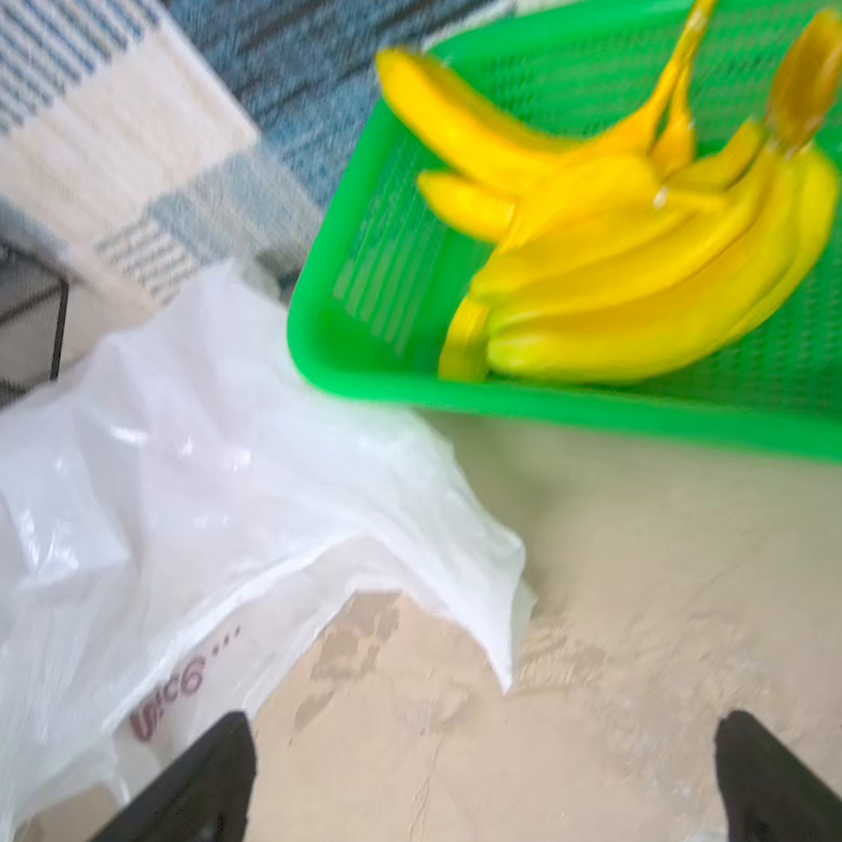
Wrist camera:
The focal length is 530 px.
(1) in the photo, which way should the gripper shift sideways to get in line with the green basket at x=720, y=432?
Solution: right
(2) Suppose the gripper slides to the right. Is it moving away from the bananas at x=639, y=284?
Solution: nope
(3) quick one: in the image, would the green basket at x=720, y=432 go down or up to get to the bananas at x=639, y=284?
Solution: up
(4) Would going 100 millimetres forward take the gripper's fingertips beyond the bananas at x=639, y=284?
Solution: nope
